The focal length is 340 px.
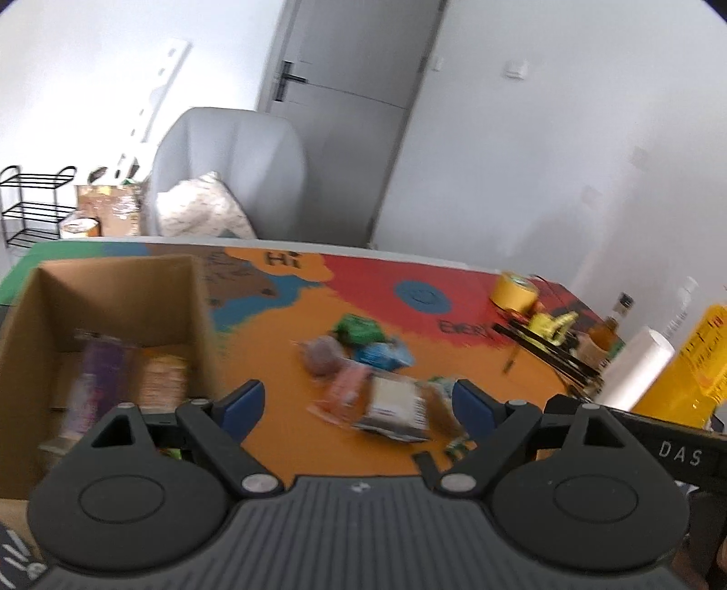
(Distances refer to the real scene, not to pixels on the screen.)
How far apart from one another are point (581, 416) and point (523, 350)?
44.0cm

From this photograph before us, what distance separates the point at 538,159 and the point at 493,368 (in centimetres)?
89.1

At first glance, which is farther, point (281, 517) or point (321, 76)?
point (321, 76)

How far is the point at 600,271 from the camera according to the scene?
747 mm

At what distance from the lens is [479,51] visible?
3.849ft

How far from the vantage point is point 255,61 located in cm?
139.1

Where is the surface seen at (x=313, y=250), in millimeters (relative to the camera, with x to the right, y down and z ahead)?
(-75, -91, 557)

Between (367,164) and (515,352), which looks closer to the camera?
(515,352)

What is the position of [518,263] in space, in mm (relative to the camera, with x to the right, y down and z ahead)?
(543, -138, 1049)

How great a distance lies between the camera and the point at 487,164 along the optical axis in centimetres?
119.2

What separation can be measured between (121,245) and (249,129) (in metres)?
0.674

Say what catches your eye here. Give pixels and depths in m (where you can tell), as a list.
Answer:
- open cardboard box (114,291): 0.235 m
- yellow bottle (691,368)
- grey armchair (227,177): 0.945 m
- green pack (359,329): 0.354 m
- blue pack (382,354): 0.341 m
- white-and-brown pack (395,406): 0.286 m

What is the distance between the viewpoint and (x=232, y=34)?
1.251 meters

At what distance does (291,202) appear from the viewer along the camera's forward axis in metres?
0.951

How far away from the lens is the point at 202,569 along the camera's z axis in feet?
0.113

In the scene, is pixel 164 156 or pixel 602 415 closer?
pixel 602 415

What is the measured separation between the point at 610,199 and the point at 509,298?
20.70 inches

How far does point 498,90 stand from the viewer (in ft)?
3.591
